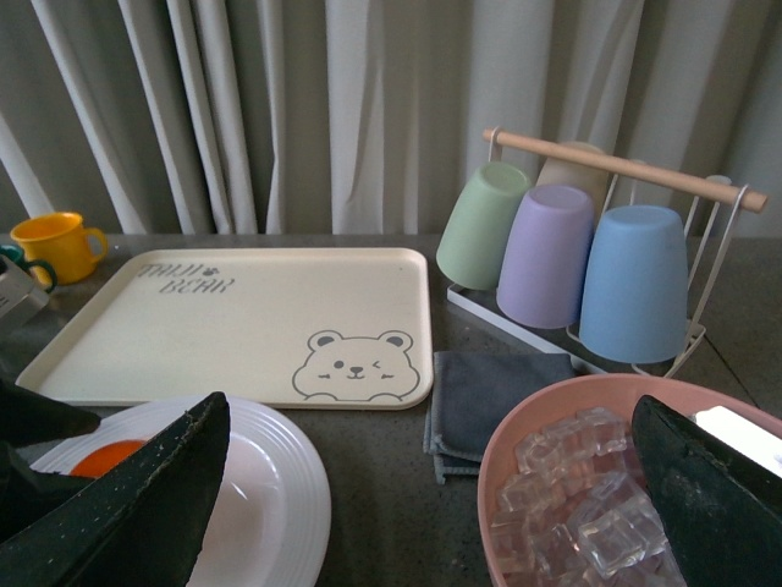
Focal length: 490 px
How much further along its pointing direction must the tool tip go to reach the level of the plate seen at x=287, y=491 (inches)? 5.5 in
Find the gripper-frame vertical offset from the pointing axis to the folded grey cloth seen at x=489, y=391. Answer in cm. 20.0 cm down
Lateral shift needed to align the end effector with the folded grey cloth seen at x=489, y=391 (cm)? 7.3 cm to the right
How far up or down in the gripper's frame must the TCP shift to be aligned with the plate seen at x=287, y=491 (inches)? 7.9 in down
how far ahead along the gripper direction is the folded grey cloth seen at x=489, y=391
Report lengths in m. 0.237 m
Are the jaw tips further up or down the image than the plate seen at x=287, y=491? Up
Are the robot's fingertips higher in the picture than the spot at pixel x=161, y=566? Yes
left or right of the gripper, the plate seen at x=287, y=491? Left
